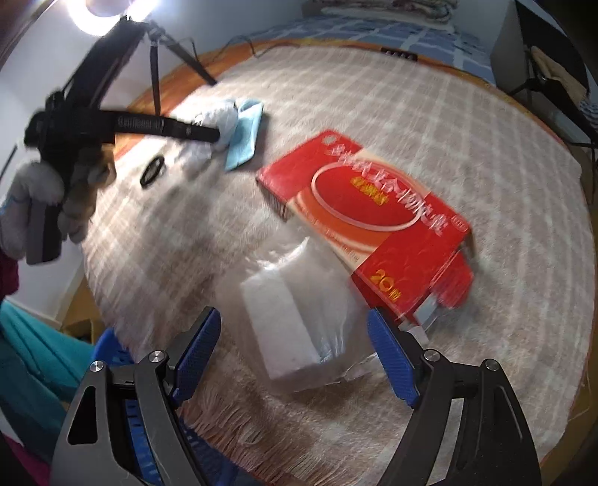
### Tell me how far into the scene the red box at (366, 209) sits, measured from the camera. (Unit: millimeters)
Looks like 130 millimeters.

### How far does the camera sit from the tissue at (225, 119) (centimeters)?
Looks like 18.4 centimeters.

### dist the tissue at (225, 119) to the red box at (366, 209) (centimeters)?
The distance is about 15.3 centimeters.

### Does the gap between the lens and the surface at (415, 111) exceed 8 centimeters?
yes

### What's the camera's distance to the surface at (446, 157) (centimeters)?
I'd estimate 16.2 centimeters.

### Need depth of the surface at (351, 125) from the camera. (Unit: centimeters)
Its depth is about 19.5 centimeters.

